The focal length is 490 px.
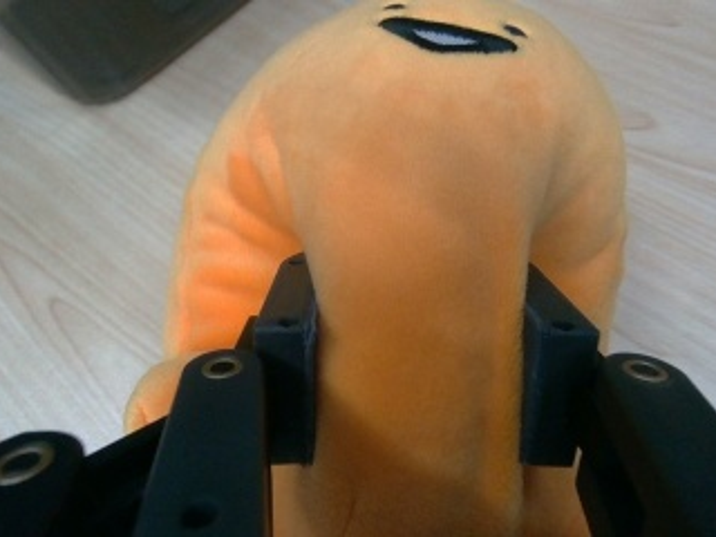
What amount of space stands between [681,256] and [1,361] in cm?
27.4

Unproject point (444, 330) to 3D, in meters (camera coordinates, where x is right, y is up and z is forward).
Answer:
(0.014, -0.010, 0.081)

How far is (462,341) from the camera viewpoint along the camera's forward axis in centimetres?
8.1

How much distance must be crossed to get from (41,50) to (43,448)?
289 millimetres

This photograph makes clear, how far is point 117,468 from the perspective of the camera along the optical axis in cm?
6.4

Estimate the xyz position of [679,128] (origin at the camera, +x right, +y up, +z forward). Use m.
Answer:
(0.141, 0.061, 0.213)

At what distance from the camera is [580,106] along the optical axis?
96 millimetres

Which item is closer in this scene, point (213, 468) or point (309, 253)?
point (213, 468)

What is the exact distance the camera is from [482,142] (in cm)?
8.4

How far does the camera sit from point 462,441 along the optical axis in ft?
0.27

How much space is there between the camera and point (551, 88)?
91 millimetres

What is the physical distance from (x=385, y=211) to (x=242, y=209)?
0.03m

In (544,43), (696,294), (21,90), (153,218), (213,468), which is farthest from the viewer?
(21,90)

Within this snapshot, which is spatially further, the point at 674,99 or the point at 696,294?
the point at 674,99

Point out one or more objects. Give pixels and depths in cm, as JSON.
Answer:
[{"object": "orange plush toy", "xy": [430, 224], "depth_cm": 8.2}]

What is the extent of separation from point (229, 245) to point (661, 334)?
159mm

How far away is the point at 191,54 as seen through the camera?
0.845ft

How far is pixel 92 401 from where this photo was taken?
0.606 ft
